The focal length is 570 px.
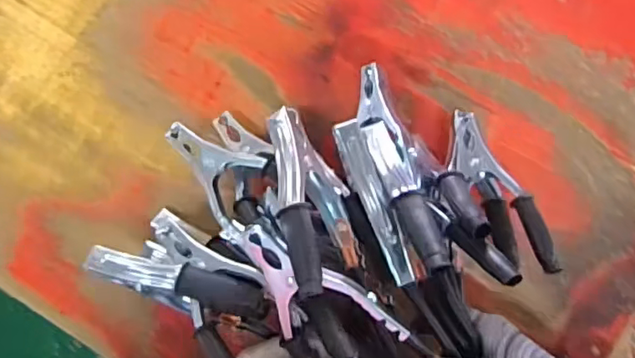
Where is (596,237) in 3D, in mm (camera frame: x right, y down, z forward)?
(255, 54, 518)

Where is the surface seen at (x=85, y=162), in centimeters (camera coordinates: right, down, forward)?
(-22.4, -1.6, 54.9)

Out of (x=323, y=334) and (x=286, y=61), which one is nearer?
(x=323, y=334)

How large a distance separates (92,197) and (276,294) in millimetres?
254

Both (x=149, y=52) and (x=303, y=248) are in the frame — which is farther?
(x=149, y=52)

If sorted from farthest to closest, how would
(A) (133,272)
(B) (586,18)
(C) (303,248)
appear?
(B) (586,18), (A) (133,272), (C) (303,248)

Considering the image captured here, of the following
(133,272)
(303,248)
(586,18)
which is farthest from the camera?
(586,18)

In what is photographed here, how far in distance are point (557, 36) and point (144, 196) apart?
418 mm

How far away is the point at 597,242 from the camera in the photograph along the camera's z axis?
51.8 cm

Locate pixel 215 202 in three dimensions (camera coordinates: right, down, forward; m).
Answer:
(-0.081, 0.019, 0.450)

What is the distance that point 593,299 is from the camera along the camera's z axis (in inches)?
20.29

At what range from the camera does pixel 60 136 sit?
1.807 feet

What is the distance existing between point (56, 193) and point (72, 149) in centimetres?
4.5

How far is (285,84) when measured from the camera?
54.0 cm

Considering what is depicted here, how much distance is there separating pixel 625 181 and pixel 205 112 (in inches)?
15.52

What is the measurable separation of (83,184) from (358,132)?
0.281 meters

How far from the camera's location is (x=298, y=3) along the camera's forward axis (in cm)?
54.4

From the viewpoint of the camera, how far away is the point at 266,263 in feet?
1.269

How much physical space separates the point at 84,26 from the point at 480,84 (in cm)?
38.6

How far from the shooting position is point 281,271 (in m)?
0.382

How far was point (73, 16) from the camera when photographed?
1.831 ft

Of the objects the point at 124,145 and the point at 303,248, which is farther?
the point at 124,145

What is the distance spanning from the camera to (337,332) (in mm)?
390
